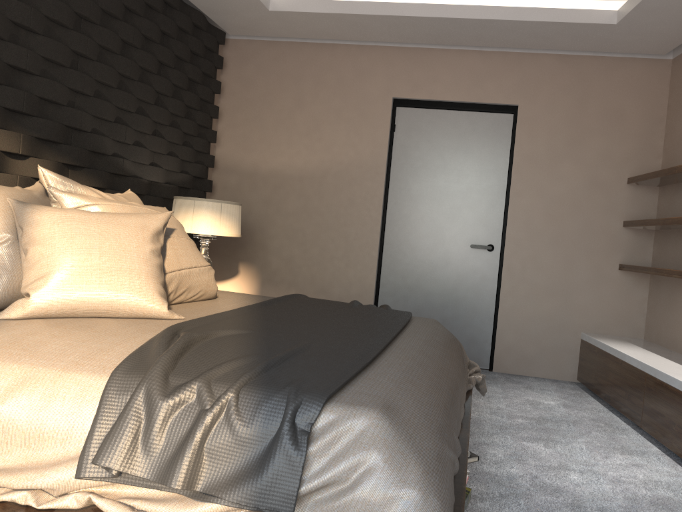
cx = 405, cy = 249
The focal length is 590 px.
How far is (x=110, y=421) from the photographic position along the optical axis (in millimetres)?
1376

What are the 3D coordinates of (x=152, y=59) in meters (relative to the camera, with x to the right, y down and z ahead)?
(-1.62, -1.22, 3.77)

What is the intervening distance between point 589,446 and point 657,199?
2.20 metres

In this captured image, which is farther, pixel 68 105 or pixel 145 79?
pixel 145 79

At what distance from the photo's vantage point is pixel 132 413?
1359 millimetres

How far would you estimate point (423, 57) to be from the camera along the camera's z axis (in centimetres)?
467

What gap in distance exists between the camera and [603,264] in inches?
176

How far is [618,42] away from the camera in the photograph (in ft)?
13.6

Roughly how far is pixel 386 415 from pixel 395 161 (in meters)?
3.55

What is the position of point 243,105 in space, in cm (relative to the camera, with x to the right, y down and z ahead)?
(-135, -120, 489)

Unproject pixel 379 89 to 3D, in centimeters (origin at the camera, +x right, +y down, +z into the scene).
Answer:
(-20, -129, 472)

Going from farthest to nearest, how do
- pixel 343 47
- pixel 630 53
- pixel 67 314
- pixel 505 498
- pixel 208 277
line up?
pixel 343 47, pixel 630 53, pixel 208 277, pixel 505 498, pixel 67 314

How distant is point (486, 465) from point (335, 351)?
1227 mm

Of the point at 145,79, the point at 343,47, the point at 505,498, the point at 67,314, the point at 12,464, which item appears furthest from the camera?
the point at 343,47

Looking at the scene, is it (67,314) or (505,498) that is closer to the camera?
(67,314)

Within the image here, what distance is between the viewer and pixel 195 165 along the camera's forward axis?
4.48 metres

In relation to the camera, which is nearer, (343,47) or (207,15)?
(207,15)

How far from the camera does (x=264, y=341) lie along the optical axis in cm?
174

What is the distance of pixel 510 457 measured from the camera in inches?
108

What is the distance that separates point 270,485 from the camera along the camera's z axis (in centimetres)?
129

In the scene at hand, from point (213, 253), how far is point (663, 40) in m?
3.81

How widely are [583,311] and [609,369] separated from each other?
681mm

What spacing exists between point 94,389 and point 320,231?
3.39 metres
